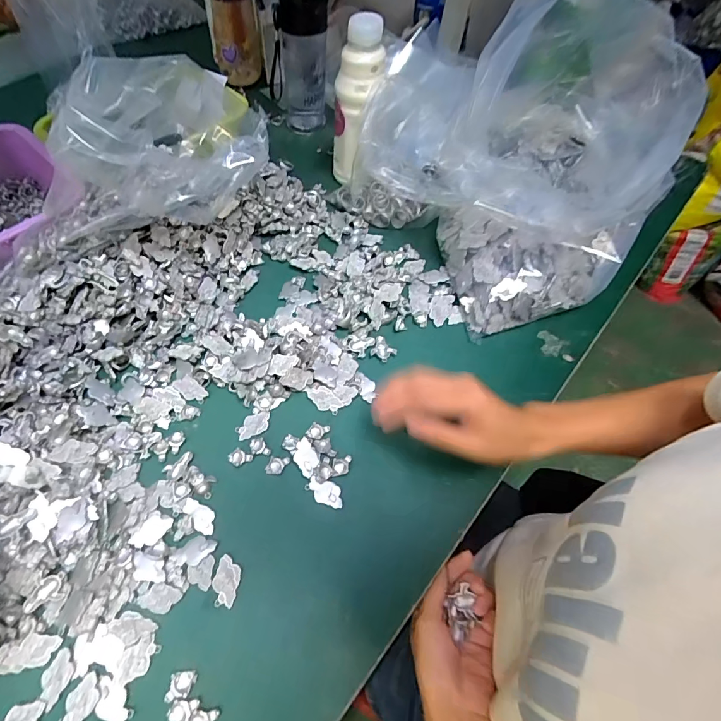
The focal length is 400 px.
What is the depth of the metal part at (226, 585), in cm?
34.4
